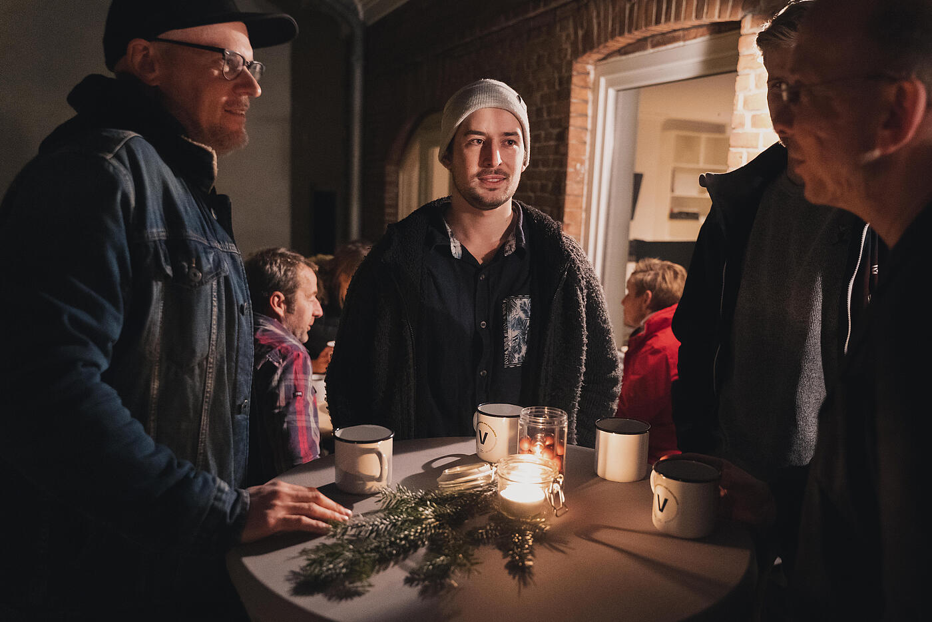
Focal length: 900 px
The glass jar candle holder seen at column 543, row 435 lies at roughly 43.4 inches from the camera.
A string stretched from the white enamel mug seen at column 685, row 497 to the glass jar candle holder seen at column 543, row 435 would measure 8.1 inches.
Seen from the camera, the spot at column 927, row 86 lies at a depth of 30.6 inches.
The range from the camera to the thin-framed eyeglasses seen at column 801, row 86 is 33.7 inches.
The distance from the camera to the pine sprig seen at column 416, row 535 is 36.8 inches.
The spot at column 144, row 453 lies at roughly 34.0 inches from the camera.
